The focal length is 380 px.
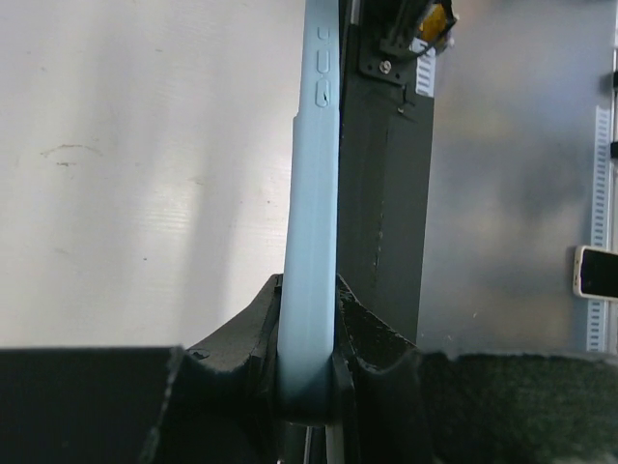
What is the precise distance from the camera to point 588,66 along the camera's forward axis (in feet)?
2.013

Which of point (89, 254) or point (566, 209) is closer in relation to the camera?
point (89, 254)

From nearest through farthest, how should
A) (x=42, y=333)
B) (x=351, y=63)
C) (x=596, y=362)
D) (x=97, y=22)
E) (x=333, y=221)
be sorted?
(x=596, y=362), (x=333, y=221), (x=42, y=333), (x=97, y=22), (x=351, y=63)

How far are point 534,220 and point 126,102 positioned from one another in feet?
1.818

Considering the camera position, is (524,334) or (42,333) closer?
(42,333)

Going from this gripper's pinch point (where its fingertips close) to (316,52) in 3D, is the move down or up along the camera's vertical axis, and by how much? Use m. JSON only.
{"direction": "up", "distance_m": 0.079}

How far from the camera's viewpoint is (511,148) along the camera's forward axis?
544mm

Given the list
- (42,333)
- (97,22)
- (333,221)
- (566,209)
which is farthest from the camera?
(566,209)

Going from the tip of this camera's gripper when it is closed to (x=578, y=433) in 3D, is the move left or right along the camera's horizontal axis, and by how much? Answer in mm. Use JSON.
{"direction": "right", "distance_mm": 21}

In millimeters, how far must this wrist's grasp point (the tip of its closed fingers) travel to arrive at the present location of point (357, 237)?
302

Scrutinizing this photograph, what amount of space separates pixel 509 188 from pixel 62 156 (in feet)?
1.800

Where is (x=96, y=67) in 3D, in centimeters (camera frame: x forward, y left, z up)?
(35.2, 20.1, 15.8)

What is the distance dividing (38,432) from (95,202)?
14.41 inches

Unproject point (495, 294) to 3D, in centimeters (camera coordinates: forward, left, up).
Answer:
(52.0, -25.8, -8.1)

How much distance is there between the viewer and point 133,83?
0.363 meters

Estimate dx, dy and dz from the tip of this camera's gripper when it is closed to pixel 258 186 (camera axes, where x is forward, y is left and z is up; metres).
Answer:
(0.255, 0.055, 0.071)

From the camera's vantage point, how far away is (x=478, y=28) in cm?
53.2

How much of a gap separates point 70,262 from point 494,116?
55.3cm

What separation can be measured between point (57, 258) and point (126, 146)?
119 mm

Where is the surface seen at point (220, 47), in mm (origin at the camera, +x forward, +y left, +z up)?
(396, 93, 197)

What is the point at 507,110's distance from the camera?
0.545 meters

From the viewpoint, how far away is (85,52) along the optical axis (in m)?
0.349

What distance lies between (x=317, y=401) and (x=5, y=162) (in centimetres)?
37.1

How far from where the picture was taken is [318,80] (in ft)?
0.395

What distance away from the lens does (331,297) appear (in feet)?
0.303

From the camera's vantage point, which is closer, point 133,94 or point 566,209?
point 133,94

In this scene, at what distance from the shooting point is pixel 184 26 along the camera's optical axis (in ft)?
1.258
